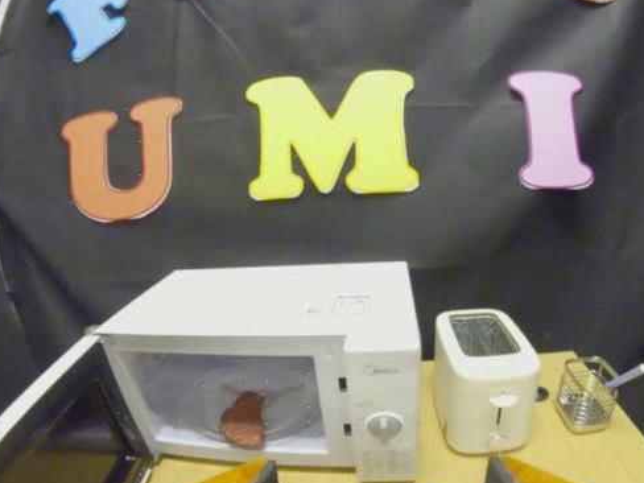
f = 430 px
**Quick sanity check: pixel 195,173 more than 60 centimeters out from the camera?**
Yes.

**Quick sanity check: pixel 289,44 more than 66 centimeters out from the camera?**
Yes.

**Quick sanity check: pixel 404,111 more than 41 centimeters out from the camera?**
Yes.

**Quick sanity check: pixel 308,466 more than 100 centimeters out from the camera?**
No.

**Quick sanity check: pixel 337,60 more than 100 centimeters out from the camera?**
No.

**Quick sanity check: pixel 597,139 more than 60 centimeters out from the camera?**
Yes.

